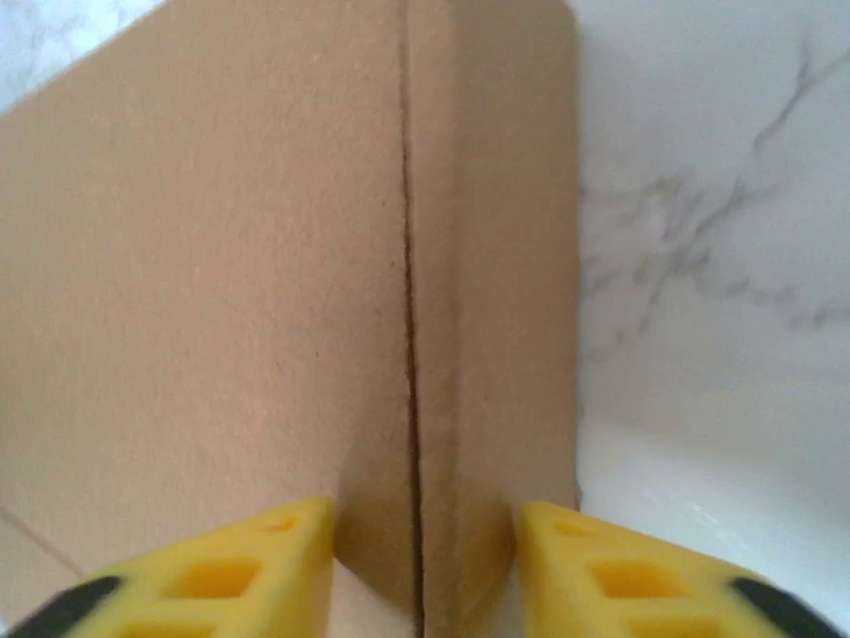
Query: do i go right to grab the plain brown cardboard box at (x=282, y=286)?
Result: no
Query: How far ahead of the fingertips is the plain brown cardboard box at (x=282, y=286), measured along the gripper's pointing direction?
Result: 2.3cm
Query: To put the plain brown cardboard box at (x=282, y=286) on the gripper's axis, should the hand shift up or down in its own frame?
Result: up
